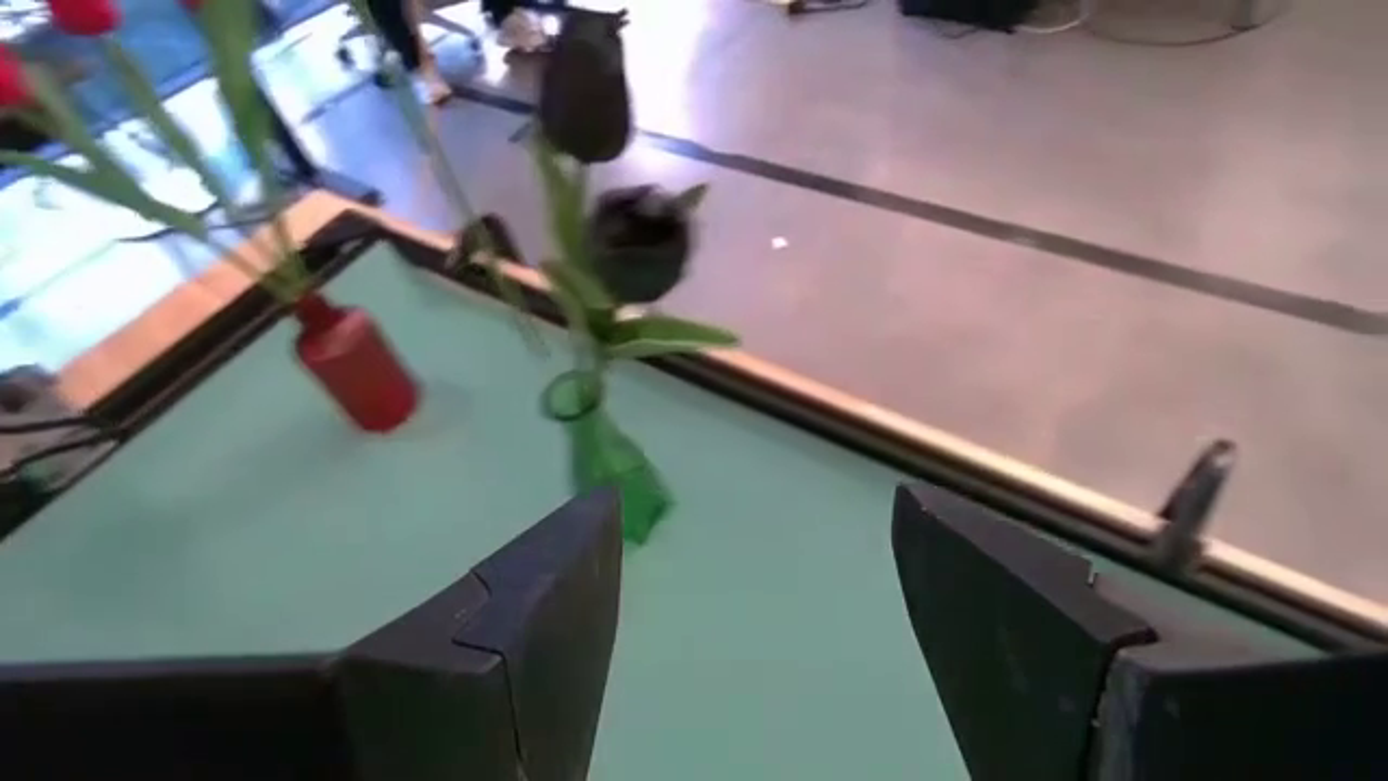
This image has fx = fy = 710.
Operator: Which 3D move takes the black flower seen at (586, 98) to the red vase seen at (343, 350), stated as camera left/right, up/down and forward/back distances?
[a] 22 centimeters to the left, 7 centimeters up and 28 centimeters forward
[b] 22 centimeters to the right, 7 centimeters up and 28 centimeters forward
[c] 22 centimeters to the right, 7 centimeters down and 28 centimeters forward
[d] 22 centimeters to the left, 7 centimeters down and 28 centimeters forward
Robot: d
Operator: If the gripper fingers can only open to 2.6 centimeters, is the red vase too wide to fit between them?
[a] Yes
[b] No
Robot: a
